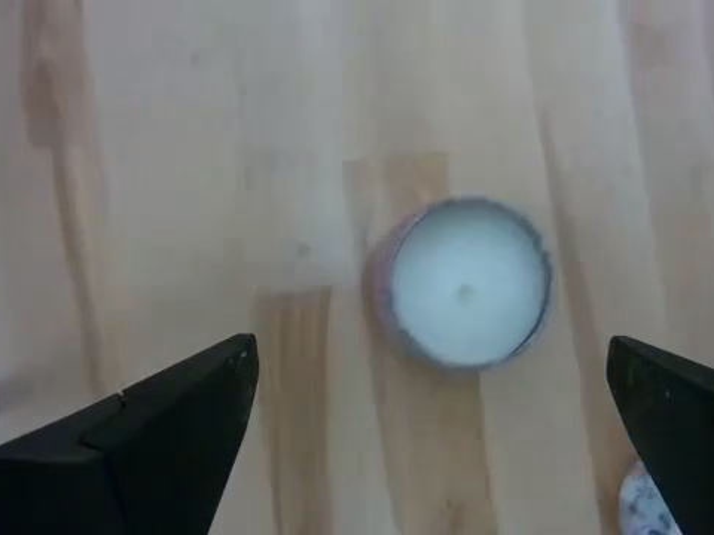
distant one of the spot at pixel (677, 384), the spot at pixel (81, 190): The spot at pixel (81, 190)
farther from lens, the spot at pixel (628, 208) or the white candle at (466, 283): The spot at pixel (628, 208)
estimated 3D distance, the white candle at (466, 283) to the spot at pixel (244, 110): 10.5 cm
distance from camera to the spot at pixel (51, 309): 17.5 cm
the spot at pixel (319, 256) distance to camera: 18.5 cm
